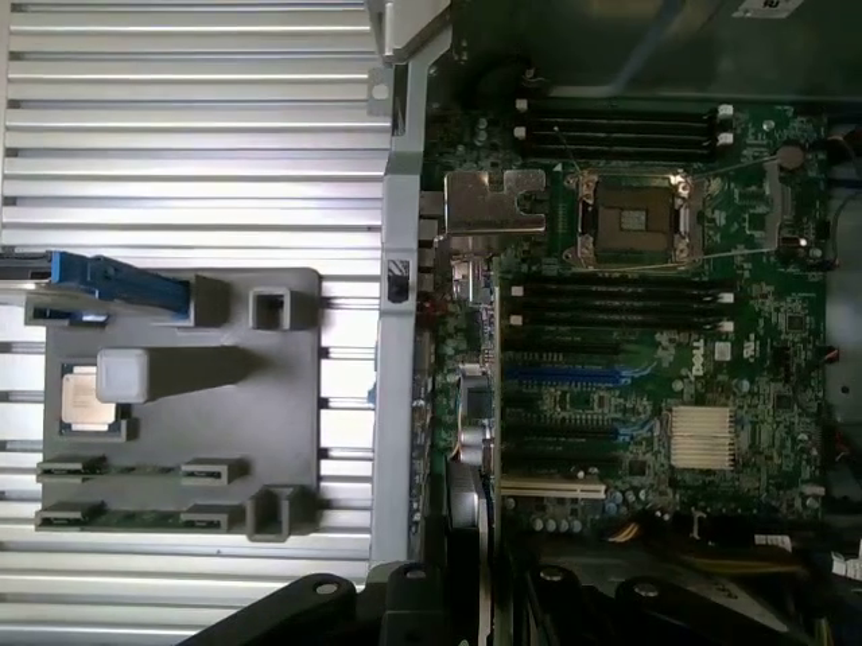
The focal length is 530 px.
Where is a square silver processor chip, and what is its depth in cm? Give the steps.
Position in the image: (82, 411)
Edges: (88, 366), (88, 431)
Size in the image = 431 - 366 = 65 px
Real size ≈ 5.0 cm
Distance = focal length * real size / size in the image = 530 * 5.0 / 65 = 40.8 cm
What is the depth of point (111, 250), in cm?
42.9
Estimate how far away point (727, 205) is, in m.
0.39
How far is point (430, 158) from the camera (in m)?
0.40
